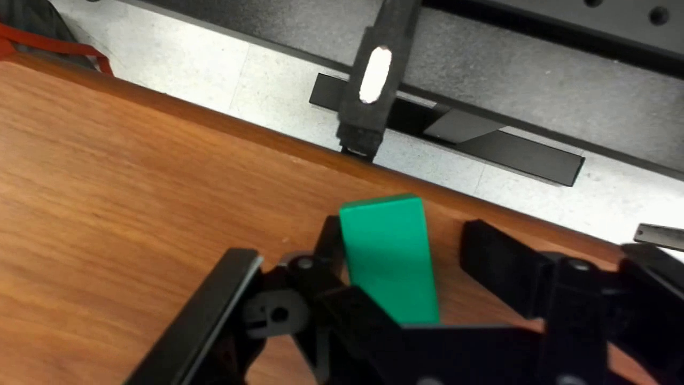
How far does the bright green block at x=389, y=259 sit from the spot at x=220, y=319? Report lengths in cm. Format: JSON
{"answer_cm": 6.2}
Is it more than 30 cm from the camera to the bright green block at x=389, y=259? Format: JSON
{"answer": false}
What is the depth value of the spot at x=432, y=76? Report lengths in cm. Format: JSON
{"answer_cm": 17.1}
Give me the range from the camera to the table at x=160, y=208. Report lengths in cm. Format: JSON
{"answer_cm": 17.6}
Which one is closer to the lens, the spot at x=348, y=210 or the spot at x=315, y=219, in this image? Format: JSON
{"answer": "spot at x=348, y=210"}
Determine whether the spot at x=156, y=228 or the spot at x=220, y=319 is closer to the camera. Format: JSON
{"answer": "spot at x=220, y=319"}
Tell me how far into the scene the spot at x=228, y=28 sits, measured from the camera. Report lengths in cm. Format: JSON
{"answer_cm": 18.2}
